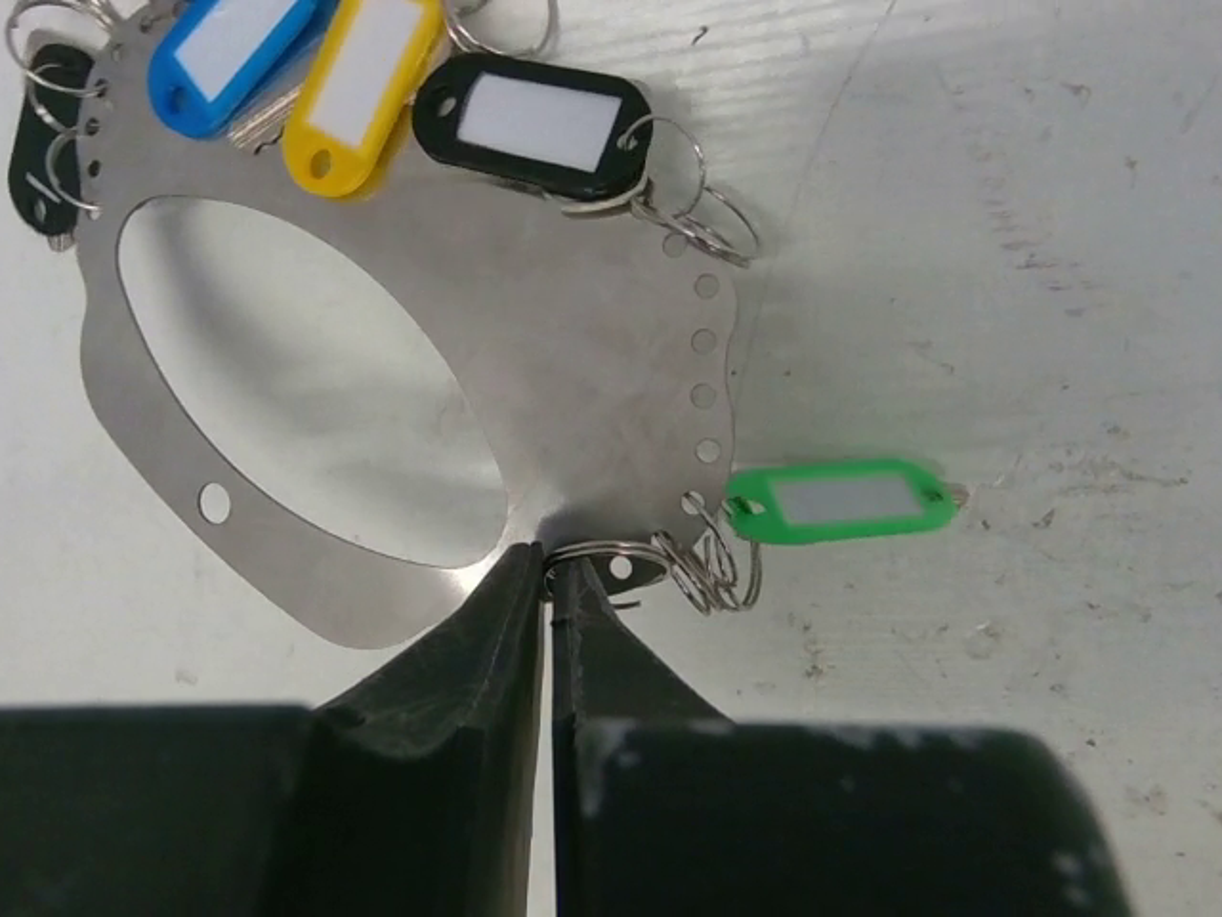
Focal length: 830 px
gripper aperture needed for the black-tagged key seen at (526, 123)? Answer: about 0.022 m
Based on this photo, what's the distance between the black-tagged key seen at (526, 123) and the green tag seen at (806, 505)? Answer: about 0.090 m
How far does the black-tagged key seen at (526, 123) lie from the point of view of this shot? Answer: about 0.149 m
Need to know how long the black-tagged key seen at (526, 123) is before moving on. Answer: about 0.045 m
